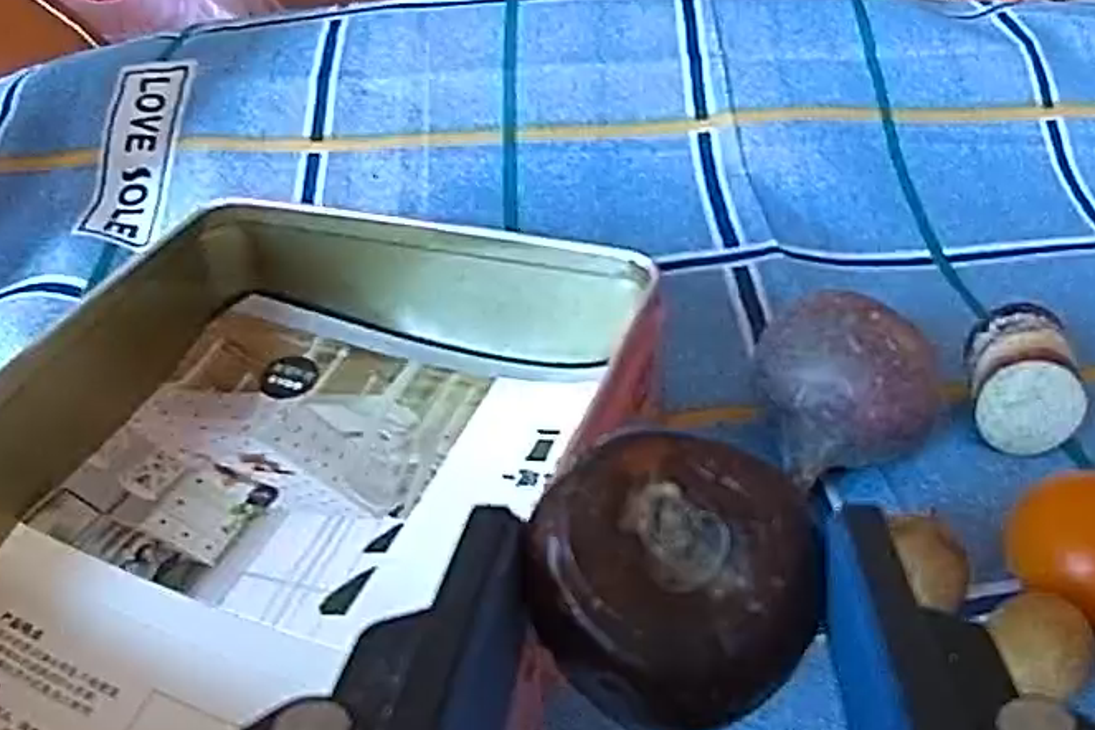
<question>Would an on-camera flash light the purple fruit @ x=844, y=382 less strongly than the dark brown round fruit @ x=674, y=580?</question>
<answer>Yes.</answer>
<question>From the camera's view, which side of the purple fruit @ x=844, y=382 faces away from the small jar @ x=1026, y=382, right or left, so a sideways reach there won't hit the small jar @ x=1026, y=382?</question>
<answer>Left.</answer>
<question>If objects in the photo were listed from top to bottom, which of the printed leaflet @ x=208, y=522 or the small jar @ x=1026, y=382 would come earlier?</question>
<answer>The small jar.</answer>
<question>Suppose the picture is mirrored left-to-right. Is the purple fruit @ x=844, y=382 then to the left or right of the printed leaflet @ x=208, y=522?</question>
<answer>Left.</answer>
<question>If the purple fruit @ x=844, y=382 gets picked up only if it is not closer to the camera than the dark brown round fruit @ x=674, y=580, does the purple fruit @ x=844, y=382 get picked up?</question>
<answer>Yes.</answer>
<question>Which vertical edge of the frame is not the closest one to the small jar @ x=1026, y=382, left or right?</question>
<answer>Left.</answer>
